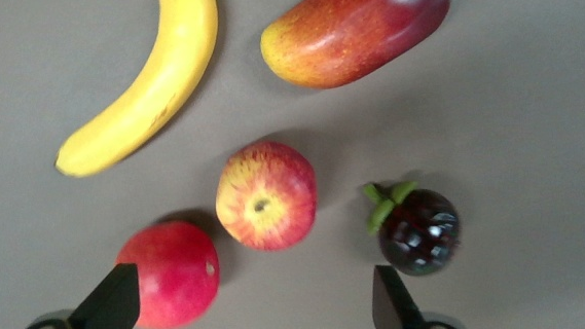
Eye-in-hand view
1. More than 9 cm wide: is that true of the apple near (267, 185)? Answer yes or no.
no
